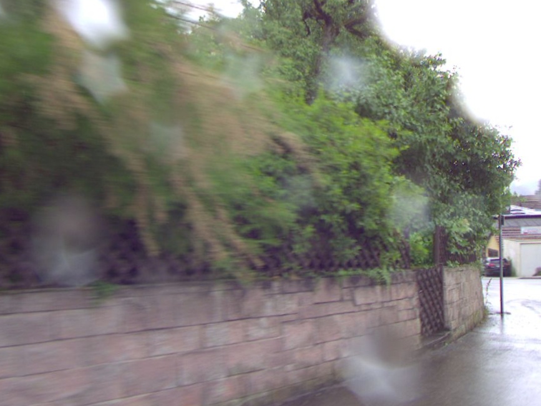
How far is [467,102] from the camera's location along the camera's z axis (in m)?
10.7

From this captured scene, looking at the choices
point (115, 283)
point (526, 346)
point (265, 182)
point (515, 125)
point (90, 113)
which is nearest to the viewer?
point (90, 113)

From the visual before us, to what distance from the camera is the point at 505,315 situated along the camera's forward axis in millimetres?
13303

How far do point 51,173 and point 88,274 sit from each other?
0.71 meters

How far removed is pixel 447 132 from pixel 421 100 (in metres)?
1.01

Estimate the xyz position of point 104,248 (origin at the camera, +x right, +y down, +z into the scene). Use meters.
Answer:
(-1.29, 0.34, 4.72)

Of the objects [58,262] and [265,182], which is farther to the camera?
[265,182]

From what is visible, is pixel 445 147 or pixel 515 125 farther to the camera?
pixel 515 125

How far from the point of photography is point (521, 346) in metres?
8.65

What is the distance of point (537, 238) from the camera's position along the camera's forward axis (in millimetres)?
46837

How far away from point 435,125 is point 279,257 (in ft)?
16.3

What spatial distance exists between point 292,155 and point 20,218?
2.62 m

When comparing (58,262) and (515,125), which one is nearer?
(58,262)

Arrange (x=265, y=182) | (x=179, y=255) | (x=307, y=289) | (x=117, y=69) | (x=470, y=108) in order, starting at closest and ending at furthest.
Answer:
(x=117, y=69) < (x=179, y=255) < (x=265, y=182) < (x=307, y=289) < (x=470, y=108)

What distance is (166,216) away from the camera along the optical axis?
4.58 meters

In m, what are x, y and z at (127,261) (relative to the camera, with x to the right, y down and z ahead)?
(-1.06, 0.41, 4.49)

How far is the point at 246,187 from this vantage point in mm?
5248

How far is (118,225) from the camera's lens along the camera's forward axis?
4322 millimetres

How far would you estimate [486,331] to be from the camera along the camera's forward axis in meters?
10.0

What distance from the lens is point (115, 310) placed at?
14.0ft

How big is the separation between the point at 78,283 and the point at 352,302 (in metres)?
3.23

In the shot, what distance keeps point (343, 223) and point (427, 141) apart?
3.81m

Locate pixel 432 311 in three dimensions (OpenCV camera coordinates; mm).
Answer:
(2318, 1516, 8983)
